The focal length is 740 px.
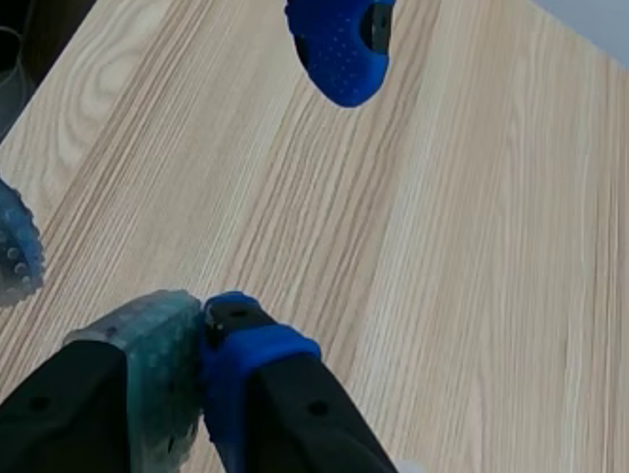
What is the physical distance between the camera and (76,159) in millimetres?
362

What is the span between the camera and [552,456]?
41.7 centimetres

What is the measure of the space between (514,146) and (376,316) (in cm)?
20.1

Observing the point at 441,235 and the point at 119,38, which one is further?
the point at 441,235

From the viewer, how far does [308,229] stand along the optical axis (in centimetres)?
41.2

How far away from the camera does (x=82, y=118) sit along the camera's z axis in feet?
1.233

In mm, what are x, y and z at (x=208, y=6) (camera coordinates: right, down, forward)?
(-65, -139, 459)

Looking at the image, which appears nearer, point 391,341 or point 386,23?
point 386,23

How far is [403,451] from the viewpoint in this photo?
14.63 inches

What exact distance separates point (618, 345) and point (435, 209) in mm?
154

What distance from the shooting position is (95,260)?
0.341 metres

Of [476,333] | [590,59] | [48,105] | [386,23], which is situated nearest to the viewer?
[386,23]

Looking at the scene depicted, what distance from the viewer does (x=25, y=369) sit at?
30.1 centimetres

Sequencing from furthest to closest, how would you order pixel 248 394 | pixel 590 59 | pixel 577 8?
pixel 577 8
pixel 590 59
pixel 248 394

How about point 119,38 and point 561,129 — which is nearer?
point 119,38

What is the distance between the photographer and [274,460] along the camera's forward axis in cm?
9.0

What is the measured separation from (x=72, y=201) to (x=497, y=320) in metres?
0.254

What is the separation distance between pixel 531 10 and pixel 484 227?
0.252m

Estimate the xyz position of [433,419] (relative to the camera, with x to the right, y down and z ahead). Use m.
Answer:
(0.063, 0.097, 0.390)

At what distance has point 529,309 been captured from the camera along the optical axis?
1.529ft

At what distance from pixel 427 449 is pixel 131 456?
29.8 centimetres

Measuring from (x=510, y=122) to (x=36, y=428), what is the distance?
511 mm

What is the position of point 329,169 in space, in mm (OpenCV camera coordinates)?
(8, -39, 442)
